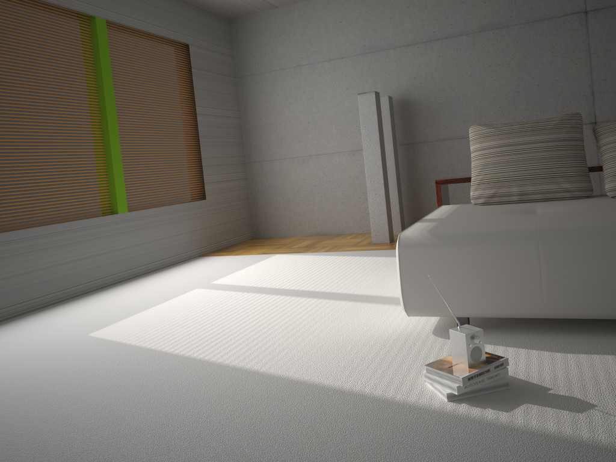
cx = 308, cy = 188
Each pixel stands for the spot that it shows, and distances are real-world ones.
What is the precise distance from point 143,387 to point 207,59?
5226 mm

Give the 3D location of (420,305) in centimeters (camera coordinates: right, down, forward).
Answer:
(58, 60, 272)

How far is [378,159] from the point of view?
587 centimetres

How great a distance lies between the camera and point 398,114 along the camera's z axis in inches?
264

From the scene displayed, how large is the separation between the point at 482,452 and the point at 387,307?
1.71 meters

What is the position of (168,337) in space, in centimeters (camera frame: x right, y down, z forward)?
(-83, 88, 316)

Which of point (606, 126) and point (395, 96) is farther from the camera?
point (395, 96)

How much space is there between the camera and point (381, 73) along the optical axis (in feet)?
22.2

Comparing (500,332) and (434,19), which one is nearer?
(500,332)

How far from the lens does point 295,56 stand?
23.6 ft

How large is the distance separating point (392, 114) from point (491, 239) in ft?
13.4

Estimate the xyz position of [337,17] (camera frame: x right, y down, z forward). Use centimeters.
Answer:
(39, -223, 693)

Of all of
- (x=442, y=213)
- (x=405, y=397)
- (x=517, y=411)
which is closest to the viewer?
(x=517, y=411)

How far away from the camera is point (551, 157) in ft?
12.0

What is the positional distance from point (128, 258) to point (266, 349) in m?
3.00

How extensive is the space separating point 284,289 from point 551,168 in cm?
211

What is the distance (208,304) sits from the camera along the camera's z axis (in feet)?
12.8

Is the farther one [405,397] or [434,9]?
[434,9]

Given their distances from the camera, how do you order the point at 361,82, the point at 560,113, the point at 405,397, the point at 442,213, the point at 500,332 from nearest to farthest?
the point at 405,397
the point at 500,332
the point at 442,213
the point at 560,113
the point at 361,82

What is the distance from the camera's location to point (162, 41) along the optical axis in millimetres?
6462

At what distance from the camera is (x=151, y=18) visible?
5.94 metres

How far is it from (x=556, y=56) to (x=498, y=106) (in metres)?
0.80

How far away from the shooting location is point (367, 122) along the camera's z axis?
5.90m
